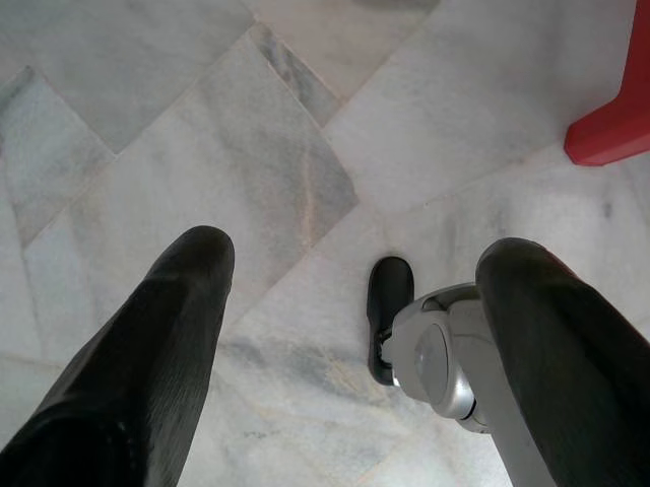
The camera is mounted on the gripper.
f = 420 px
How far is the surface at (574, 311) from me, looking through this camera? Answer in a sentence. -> The surface at (574, 311) has a depth from the camera of 69 millimetres.
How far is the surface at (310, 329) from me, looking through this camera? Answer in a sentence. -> The surface at (310, 329) has a depth from the camera of 653 millimetres.
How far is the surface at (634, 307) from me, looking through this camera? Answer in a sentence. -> The surface at (634, 307) has a depth from the camera of 648 millimetres.
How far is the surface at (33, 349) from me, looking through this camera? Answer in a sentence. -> The surface at (33, 349) has a depth from the camera of 671 millimetres.
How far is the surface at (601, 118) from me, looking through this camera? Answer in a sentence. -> The surface at (601, 118) has a depth from the camera of 574 millimetres.
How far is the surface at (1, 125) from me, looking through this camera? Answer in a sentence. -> The surface at (1, 125) has a depth from the camera of 669 millimetres.
